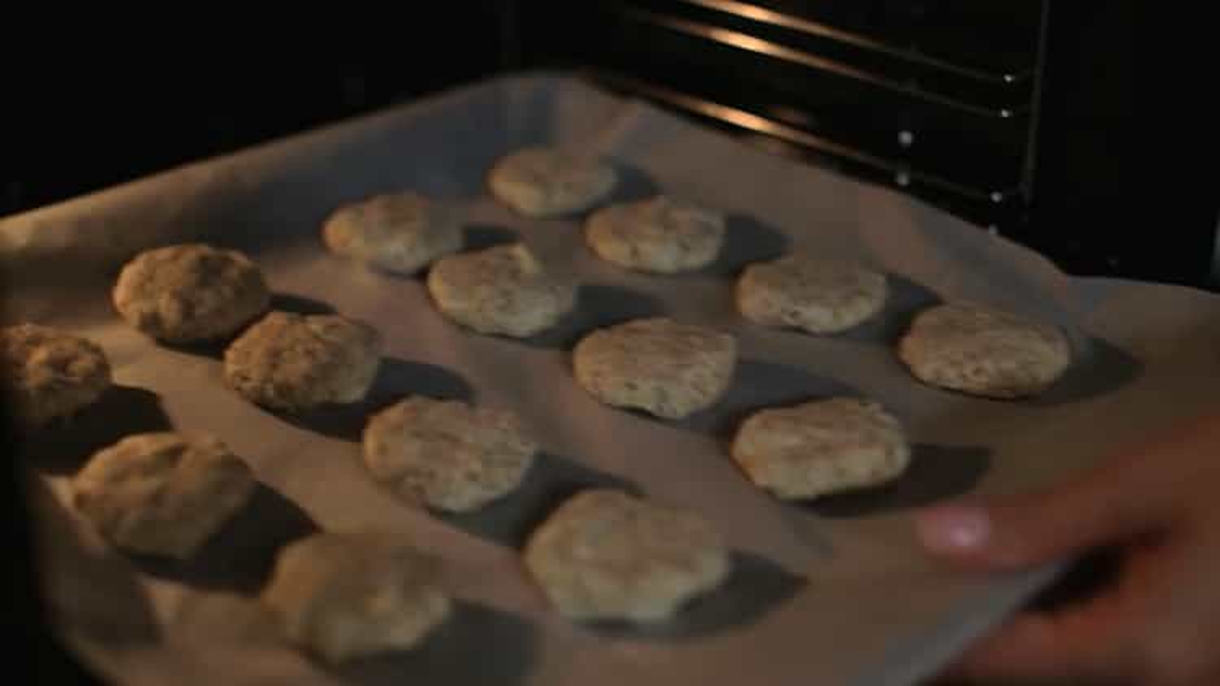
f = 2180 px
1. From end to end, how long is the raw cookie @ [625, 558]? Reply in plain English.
Measured along its longest side, the raw cookie @ [625, 558] is about 58 mm.
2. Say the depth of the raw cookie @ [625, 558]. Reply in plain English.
From the lens, the raw cookie @ [625, 558] is about 620 mm away.
